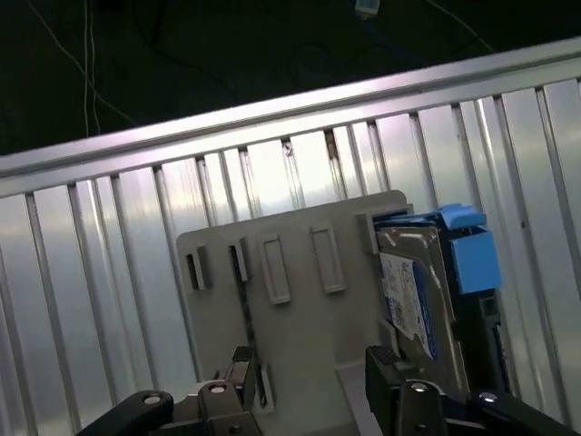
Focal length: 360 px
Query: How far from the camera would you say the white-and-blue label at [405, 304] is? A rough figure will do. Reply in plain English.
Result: The white-and-blue label at [405, 304] sits about 24 centimetres away.
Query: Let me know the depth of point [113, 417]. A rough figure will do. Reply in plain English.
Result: 10 centimetres from the camera.
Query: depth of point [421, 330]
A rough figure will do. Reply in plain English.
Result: About 22 centimetres from the camera.
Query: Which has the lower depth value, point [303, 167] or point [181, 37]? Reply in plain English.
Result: The closer one is point [303, 167].
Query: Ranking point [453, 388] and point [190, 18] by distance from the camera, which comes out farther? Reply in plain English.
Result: Point [190, 18] is the farther one.
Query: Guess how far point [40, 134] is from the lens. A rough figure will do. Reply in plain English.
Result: I'd say 114 centimetres.
